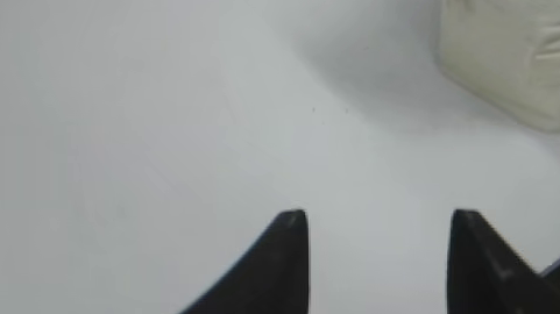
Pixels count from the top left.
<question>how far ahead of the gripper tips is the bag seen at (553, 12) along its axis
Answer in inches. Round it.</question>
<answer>10 in.</answer>
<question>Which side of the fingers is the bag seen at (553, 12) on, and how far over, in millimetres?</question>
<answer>116 mm right.</answer>
